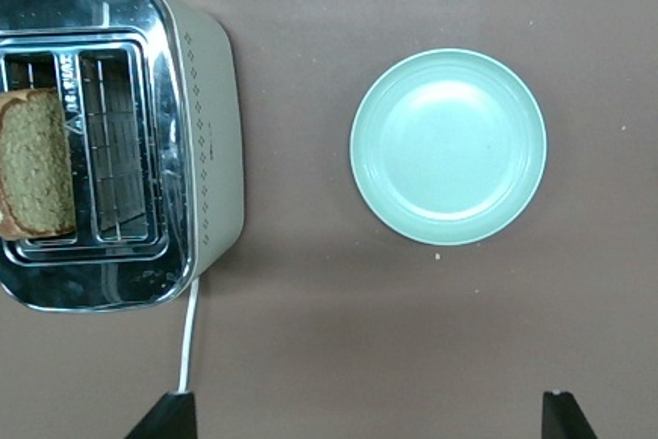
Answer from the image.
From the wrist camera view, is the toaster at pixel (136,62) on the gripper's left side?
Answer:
yep
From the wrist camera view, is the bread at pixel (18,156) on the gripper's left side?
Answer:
yep
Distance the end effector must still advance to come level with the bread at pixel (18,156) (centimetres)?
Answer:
23.6cm more.
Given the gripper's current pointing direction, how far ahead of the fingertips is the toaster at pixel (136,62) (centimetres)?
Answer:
Approximately 26.1cm.
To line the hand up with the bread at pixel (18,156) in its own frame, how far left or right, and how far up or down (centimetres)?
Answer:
Go 25.5cm left and 5.9cm up.
